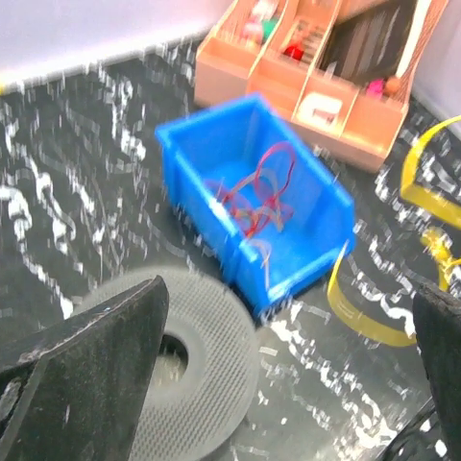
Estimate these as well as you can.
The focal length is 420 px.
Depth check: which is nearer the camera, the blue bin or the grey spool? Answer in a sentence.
Of the blue bin and the grey spool, the camera is closer to the grey spool.
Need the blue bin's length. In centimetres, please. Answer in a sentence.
Measured end to end, the blue bin is approximately 25.2 centimeters.
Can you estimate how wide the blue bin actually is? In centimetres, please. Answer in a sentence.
The real-world width of the blue bin is close to 17.1 centimeters.
